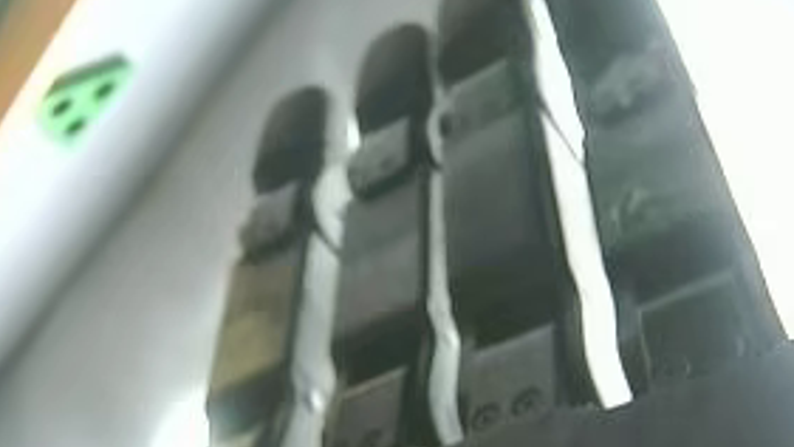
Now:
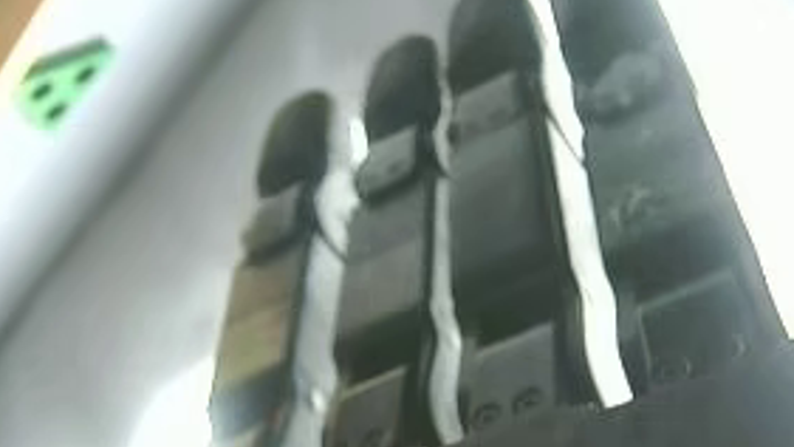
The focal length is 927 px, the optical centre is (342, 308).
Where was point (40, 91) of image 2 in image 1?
[60, 108]
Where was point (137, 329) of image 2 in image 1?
[154, 339]
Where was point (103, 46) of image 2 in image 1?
[121, 62]
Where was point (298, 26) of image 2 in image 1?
[312, 40]
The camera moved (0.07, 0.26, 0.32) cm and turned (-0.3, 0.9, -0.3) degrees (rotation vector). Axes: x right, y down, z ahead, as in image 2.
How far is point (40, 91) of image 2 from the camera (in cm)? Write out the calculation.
Match in image 1: (60, 108)
Lens distortion: small
With the camera's turn undone = (60, 108) rotated by (0.3, -0.9, 0.3) degrees = (45, 100)
Disparity in y = 100 − 91 = 9 px, too small to triangulate
Depth ≈ 37.0 cm
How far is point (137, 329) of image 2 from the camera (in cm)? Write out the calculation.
Match in image 1: (154, 339)
Lens distortion: small
With the camera's turn undone = (154, 339) rotated by (0.3, -0.9, 0.3) degrees = (139, 333)
Disparity in y = 333 − 329 = 4 px, too small to triangulate
Depth ≈ 54.1 cm
